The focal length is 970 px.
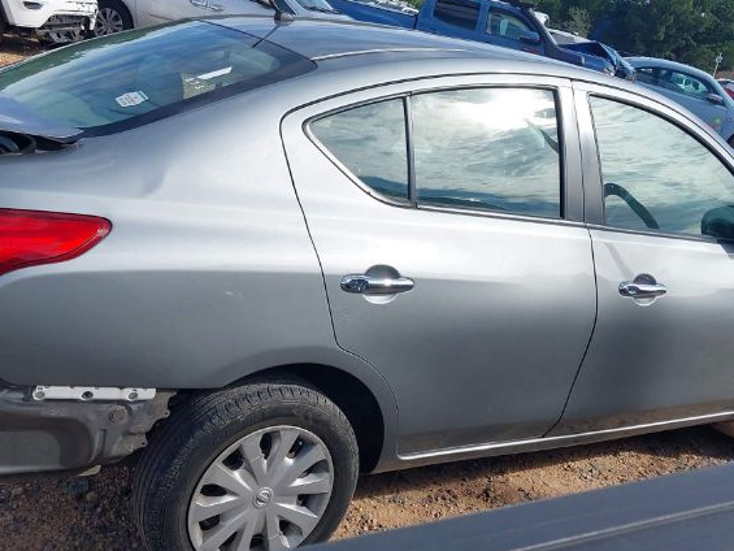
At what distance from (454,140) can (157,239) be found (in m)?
1.10

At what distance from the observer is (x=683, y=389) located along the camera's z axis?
3792 mm

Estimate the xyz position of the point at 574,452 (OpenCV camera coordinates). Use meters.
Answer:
(0.91, 0.77, 4.28)

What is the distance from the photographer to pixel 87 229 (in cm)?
250

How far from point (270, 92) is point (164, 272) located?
26.8 inches

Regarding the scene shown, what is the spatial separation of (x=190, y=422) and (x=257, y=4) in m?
11.2

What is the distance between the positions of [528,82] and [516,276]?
27.8 inches

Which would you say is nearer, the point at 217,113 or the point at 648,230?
the point at 217,113

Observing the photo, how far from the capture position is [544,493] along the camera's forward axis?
12.8 feet

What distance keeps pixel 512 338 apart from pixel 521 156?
63 centimetres

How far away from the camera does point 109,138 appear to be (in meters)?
2.72

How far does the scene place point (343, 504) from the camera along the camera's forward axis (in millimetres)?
3053

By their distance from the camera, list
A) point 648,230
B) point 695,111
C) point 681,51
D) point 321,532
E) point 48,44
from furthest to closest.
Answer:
point 681,51
point 695,111
point 48,44
point 648,230
point 321,532

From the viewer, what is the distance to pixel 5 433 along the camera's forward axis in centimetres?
252

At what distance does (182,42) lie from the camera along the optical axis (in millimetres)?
3465

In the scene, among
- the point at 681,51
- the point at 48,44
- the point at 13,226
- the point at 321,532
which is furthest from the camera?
the point at 681,51

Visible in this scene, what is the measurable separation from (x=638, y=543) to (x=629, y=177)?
7.92ft

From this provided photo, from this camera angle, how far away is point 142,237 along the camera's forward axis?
2549 mm

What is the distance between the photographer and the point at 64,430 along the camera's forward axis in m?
2.57

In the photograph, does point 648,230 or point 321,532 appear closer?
point 321,532

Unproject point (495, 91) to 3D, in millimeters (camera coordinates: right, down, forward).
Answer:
(437, -625, 3300)

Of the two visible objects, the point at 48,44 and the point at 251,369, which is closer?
the point at 251,369

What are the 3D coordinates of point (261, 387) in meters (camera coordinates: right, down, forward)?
(-0.30, 0.32, 2.77)
